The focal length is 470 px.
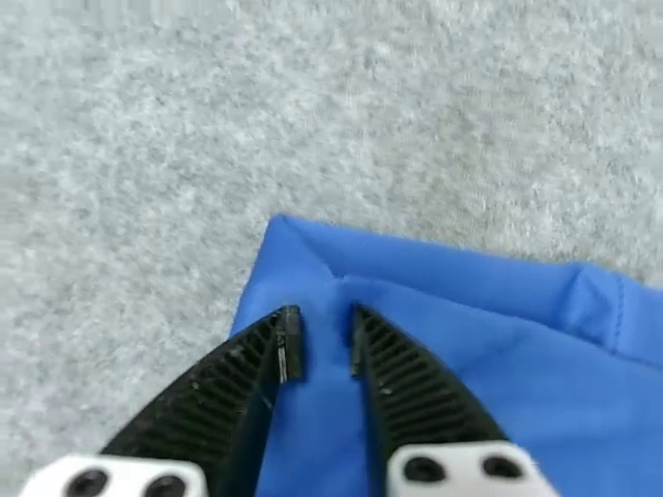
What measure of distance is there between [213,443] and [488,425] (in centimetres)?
4.8

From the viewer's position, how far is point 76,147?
0.136m

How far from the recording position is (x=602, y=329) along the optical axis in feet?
0.518

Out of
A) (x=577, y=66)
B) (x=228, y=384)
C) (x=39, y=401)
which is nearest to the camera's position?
(x=228, y=384)

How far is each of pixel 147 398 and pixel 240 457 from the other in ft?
0.203

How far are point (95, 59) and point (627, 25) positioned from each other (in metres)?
0.197

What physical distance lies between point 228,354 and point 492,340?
0.274 ft

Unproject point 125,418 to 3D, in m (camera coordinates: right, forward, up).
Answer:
(-0.055, 0.134, -0.050)

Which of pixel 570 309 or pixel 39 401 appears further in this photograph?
pixel 570 309

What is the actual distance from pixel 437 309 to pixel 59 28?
0.456 ft

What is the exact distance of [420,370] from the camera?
0.331 ft

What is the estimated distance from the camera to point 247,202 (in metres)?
0.147

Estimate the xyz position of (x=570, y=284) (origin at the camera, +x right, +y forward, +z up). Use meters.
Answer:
(0.083, 0.158, -0.014)

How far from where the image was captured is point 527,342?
148mm

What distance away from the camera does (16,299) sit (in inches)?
5.08

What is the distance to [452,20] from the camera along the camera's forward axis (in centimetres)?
16.9

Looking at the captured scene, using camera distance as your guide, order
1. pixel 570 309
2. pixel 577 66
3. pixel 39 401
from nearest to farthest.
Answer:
pixel 39 401
pixel 570 309
pixel 577 66

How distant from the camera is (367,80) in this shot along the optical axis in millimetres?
159

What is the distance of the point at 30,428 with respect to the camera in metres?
0.127

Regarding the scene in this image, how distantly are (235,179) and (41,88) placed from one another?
5.9 centimetres

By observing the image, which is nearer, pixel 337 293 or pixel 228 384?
pixel 228 384

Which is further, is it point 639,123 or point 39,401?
point 639,123

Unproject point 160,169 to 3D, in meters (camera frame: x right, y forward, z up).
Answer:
(-0.048, 0.141, 0.022)
